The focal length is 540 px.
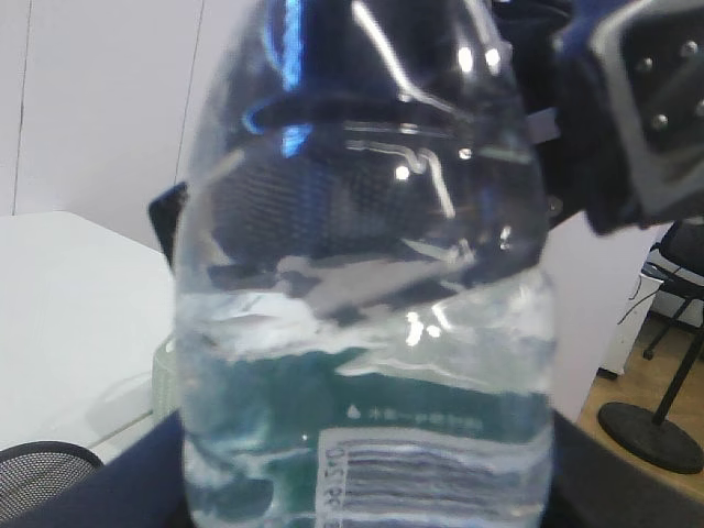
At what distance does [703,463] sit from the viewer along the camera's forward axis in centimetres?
206.3

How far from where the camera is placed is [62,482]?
380 mm

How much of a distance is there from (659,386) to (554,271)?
162.1cm

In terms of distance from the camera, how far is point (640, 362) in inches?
118.54

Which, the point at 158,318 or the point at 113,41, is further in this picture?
the point at 113,41

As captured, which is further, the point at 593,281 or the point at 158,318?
the point at 593,281

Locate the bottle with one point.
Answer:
(363, 330)

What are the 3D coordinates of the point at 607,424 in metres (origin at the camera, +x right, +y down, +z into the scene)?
(1.023, 0.719, 2.198)

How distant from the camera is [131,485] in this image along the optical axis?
0.229 ft

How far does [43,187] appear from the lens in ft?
3.425

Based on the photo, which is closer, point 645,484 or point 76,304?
point 645,484

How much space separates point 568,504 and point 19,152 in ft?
3.686

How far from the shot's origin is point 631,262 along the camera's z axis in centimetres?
154.3

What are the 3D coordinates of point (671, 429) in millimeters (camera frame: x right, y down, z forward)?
(1328, 769, 2280)

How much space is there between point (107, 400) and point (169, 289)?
12.36 inches

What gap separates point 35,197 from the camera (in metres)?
1.036

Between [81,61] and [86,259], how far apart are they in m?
0.382

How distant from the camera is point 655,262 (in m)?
2.984
